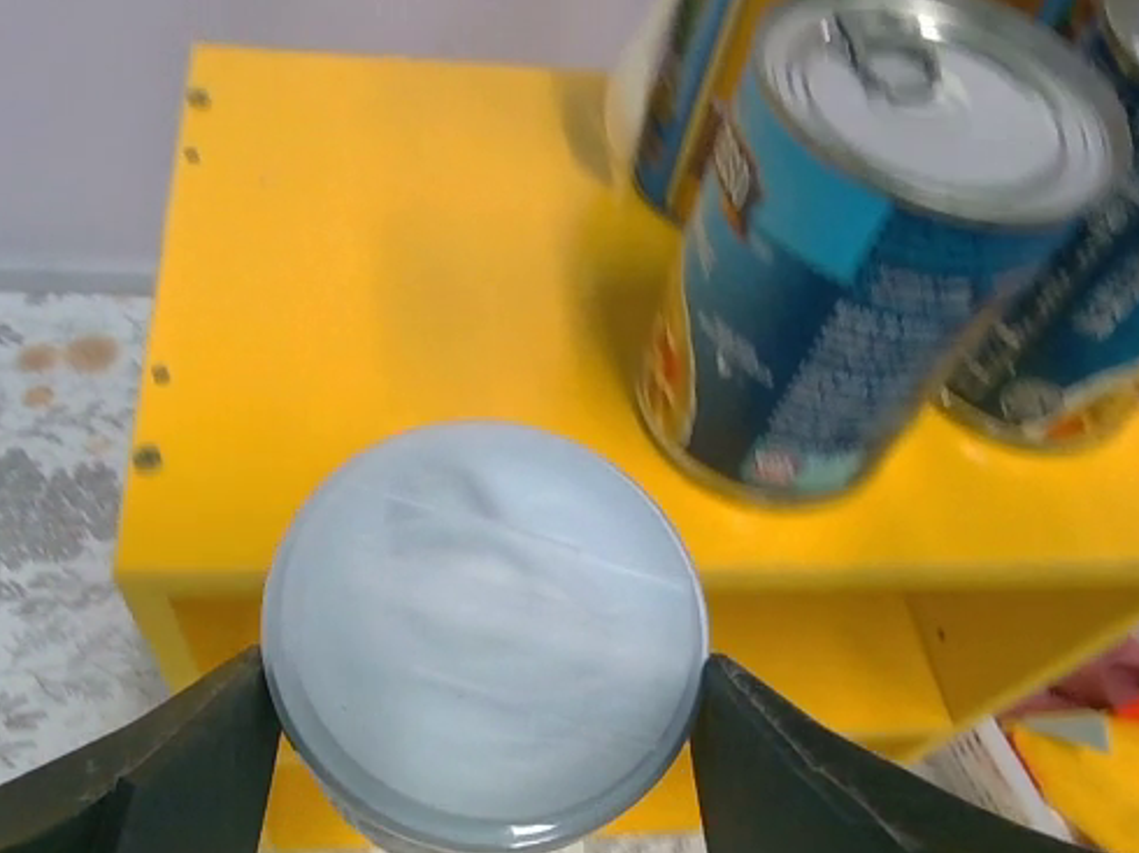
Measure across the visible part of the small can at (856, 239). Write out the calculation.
Physical size ≈ 7.2 cm
Opposite edges: (723, 126), (962, 329)
Size in pixels = sqrt((962 - 723)^2 + (329 - 126)^2) = 314 px
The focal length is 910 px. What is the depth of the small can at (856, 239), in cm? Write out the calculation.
Depth = focal length * physical size / size in pixels = 910 * 7.2 / 314 = 20.9 cm
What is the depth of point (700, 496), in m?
0.27
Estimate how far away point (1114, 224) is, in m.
0.23
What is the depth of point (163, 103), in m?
0.63
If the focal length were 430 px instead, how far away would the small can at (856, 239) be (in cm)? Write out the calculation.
Depth = focal length * physical size / size in pixels = 430 * 7.2 / 314 = 9.9 cm
